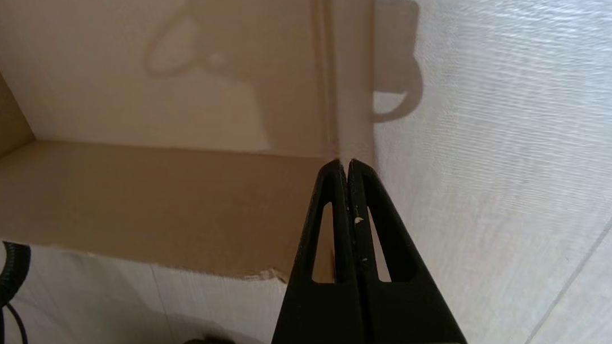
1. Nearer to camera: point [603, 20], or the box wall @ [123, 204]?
Point [603, 20].
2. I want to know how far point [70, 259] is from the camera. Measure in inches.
About 17 in.
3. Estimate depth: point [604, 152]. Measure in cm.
About 20 cm.
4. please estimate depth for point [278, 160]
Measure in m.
About 0.25 m.
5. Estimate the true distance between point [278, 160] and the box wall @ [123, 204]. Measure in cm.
About 10 cm.
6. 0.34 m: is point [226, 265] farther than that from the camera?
No.
